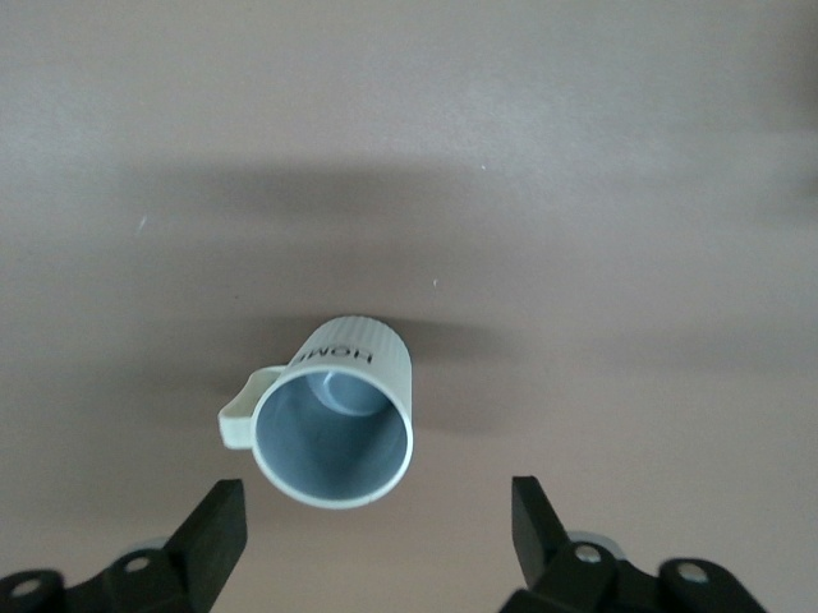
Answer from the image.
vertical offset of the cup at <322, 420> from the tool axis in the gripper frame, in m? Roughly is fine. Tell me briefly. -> Shift 0.03 m down.
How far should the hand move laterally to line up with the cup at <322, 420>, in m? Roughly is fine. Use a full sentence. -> I need to move sideways to line up with the cup at <322, 420>, and the move is 0.05 m to the left.
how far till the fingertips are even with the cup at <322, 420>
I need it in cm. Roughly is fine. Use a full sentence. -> Projected onto the approach axis, the distance from the fingertips to the cup at <322, 420> comes to 16 cm.
